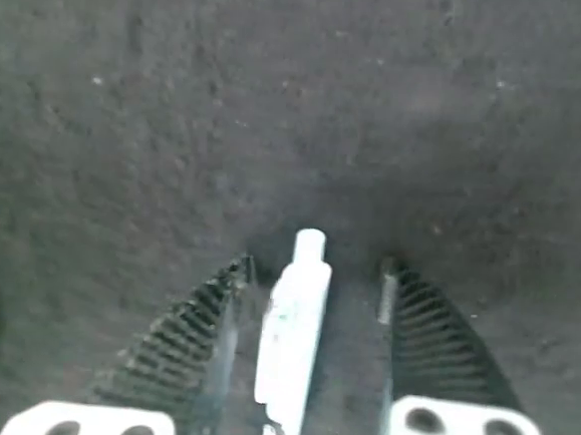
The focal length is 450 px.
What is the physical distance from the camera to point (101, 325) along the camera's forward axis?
13.2 cm

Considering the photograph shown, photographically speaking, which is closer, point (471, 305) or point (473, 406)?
point (473, 406)

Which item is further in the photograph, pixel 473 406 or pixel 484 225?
pixel 484 225

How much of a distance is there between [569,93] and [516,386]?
8.6cm

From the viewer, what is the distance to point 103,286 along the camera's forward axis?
124 millimetres

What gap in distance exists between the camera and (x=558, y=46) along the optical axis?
0.086m

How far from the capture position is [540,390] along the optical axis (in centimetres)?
13.3

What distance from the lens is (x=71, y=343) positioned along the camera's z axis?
13.6 cm

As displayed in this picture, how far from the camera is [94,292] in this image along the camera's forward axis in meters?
0.126

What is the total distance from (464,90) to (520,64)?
0.036 ft

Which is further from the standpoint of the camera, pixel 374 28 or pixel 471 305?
pixel 471 305

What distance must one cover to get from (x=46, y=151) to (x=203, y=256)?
0.143 feet

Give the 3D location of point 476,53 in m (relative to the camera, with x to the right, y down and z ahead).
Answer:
(0.036, -0.032, 0.088)

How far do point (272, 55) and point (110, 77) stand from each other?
0.034 meters

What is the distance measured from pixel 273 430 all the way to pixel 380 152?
9.0 cm

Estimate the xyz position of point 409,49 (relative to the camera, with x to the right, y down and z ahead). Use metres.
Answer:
(0.023, -0.033, 0.088)

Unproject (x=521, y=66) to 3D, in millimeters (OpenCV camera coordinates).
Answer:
(45, -29, 89)

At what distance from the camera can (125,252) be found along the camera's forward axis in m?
0.118

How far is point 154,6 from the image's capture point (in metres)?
0.087

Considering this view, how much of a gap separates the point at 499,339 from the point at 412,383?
5.2cm

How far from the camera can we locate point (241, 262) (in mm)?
115
